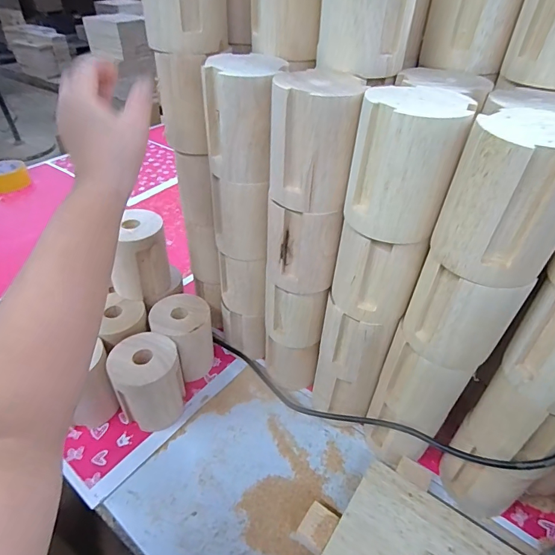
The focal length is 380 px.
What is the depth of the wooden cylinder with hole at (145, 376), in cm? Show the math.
Endpoints: (145, 332), (145, 432)
True span: about 12.7 cm
Span in the image = 432 - 332 = 100 px
Depth = focal length * true span / span in the image = 380 * 12.7 / 100 = 48.3 cm
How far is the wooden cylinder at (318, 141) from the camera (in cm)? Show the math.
Endpoints: (321, 71), (295, 212)
True span: about 12.6 cm
Span in the image = sqrt((321 - 295)^2 + (212 - 71)^2) = 143 px
Depth = focal length * true span / span in the image = 380 * 12.6 / 143 = 33.5 cm
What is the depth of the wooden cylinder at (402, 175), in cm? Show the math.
Endpoints: (424, 87), (392, 244)
True span: about 12.6 cm
Span in the image = sqrt((424 - 392)^2 + (244 - 87)^2) = 160 px
Depth = focal length * true span / span in the image = 380 * 12.6 / 160 = 29.9 cm
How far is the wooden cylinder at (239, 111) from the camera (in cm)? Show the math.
Endpoints: (250, 53), (227, 181)
True span: about 12.5 cm
Span in the image = sqrt((250 - 227)^2 + (181 - 53)^2) = 130 px
Depth = focal length * true span / span in the image = 380 * 12.5 / 130 = 36.5 cm
